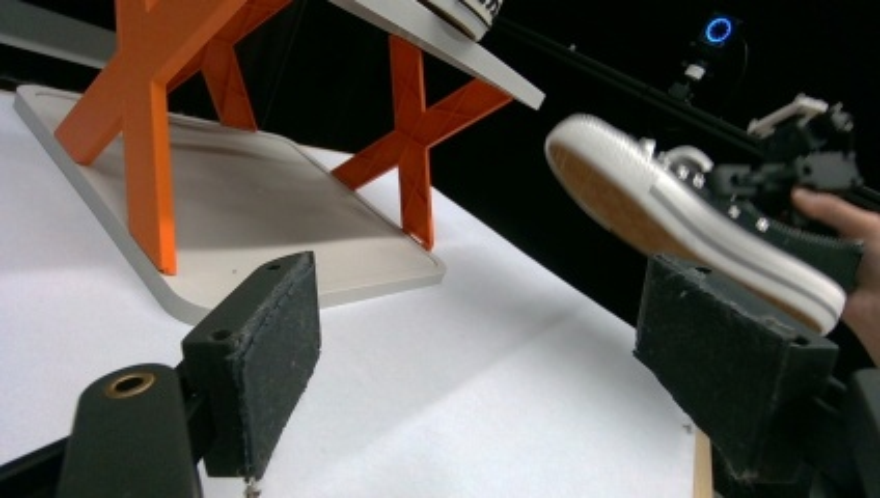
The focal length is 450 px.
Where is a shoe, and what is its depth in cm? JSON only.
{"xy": [640, 189], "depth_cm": 31.5}
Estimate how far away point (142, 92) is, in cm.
21.7
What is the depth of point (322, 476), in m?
0.176
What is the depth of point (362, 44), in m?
1.682
